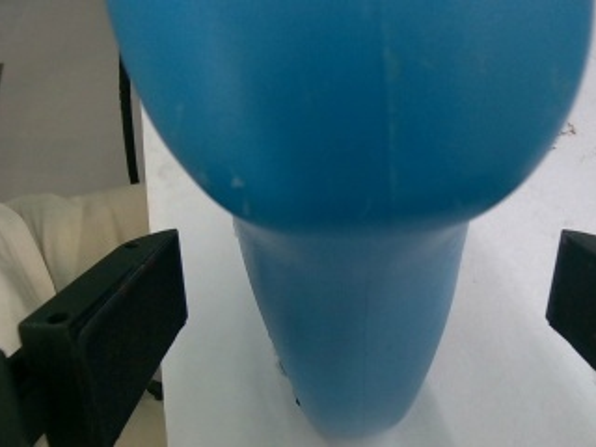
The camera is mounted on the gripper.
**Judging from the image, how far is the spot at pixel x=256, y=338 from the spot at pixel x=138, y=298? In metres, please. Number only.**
0.12

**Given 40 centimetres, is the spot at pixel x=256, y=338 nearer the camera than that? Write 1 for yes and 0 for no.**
1

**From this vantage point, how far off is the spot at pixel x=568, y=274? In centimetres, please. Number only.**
9

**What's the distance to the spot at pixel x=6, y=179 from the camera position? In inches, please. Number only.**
51

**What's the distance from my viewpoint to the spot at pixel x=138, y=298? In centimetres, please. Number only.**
8

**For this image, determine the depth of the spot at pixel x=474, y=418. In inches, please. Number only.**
6

